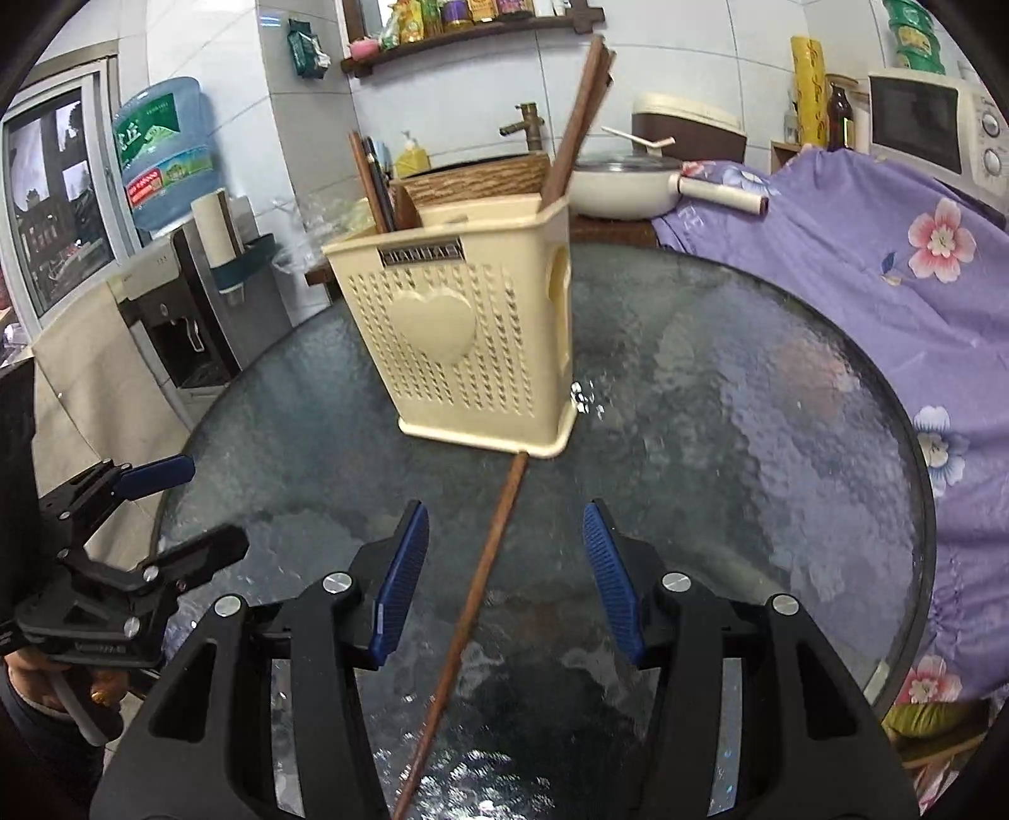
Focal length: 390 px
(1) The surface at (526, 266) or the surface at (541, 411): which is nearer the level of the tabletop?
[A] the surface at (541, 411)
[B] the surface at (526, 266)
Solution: [A] the surface at (541, 411)
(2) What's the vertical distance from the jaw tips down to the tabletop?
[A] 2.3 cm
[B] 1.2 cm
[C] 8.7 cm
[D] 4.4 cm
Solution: [C] 8.7 cm
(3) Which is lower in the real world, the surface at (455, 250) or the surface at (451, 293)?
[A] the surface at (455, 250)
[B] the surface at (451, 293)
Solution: [B] the surface at (451, 293)
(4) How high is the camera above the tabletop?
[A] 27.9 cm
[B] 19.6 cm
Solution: [B] 19.6 cm
